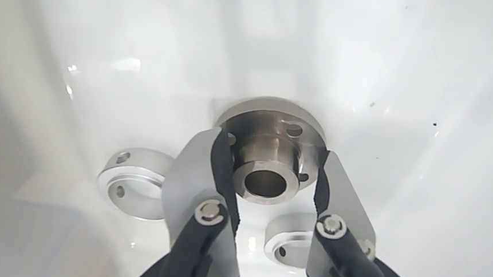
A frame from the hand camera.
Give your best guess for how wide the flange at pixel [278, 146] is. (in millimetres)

40 mm

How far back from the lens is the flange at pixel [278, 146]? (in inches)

4.7 in

